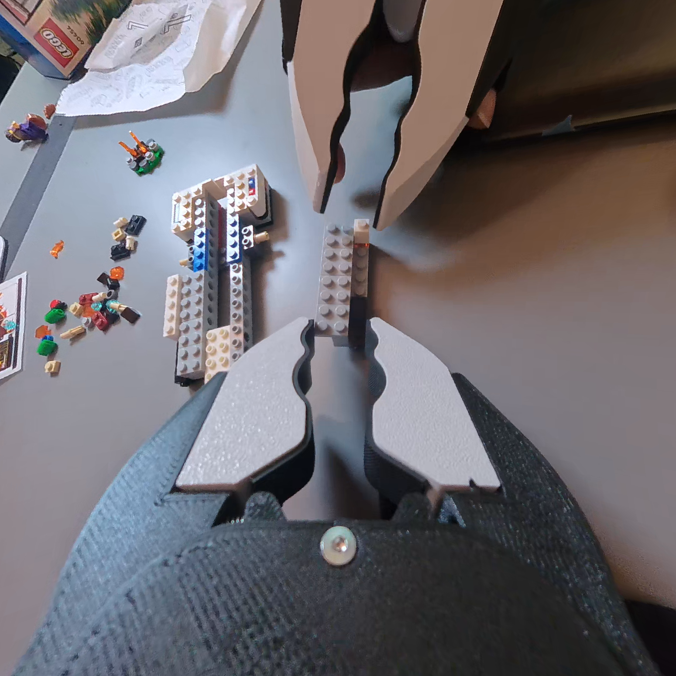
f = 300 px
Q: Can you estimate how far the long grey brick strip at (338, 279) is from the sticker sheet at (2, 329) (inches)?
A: 11.7 inches.
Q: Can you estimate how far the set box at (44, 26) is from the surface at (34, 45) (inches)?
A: 0.9 inches.
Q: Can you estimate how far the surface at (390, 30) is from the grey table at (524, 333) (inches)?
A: 6.1 inches.
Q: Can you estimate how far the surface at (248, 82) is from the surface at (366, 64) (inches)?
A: 6.3 inches.
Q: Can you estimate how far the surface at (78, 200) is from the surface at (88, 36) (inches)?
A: 10.3 inches.
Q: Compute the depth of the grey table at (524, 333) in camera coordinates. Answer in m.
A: 0.135 metres.
